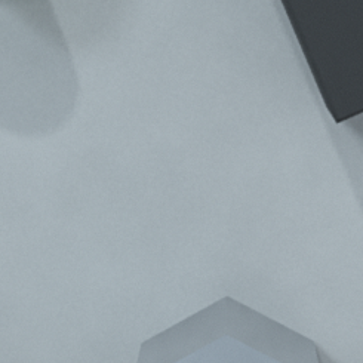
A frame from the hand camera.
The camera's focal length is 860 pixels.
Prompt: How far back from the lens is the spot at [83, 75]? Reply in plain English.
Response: It's about 17.7 centimetres away.

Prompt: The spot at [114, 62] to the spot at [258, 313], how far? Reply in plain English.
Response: 6.2 centimetres

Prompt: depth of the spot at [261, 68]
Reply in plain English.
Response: 17.5 centimetres, roughly.

